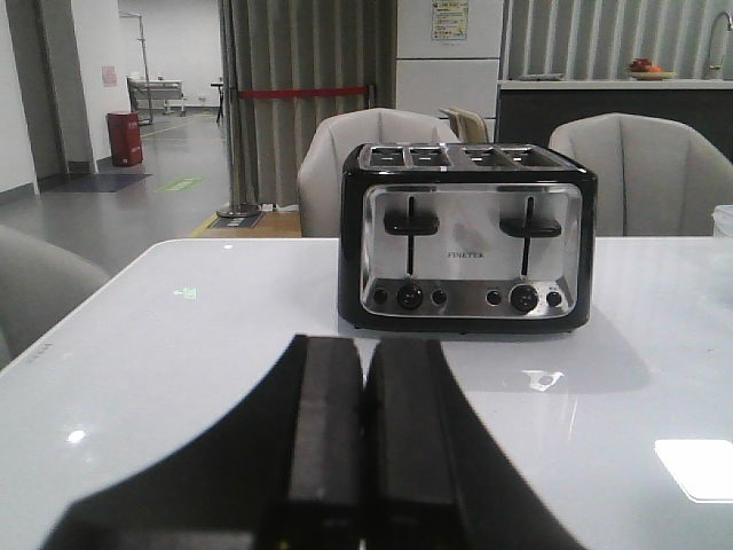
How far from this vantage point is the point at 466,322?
576 mm

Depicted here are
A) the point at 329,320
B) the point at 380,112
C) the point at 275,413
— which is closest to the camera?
the point at 275,413

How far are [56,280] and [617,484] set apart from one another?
67.3cm

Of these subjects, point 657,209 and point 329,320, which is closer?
point 329,320

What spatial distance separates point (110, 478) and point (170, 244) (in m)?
0.567

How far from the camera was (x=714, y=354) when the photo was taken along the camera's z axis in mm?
560

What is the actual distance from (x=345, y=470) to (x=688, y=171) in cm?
151.2

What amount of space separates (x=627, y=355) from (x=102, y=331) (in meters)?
0.544

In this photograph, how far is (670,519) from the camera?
35.4 centimetres

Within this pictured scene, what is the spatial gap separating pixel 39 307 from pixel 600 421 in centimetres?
64.8

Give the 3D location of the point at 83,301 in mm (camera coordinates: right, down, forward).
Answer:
(-373, 69, 742)

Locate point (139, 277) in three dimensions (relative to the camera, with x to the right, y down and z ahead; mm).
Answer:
(-311, 39, 768)

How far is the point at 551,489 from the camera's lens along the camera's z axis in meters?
0.379

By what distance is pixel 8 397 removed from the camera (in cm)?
48.6

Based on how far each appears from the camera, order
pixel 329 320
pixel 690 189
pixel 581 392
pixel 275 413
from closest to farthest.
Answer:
pixel 275 413, pixel 581 392, pixel 329 320, pixel 690 189

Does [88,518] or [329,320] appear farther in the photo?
[329,320]

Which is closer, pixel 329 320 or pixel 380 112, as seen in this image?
pixel 329 320

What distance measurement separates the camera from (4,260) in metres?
0.681

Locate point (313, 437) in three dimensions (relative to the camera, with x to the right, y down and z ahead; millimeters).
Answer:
(-8, 28, 84)

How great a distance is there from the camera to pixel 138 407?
0.470 m

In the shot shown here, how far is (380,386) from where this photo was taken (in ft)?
0.321

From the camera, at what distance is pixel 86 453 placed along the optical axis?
41.3 cm

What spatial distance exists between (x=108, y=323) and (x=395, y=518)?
63.1 centimetres
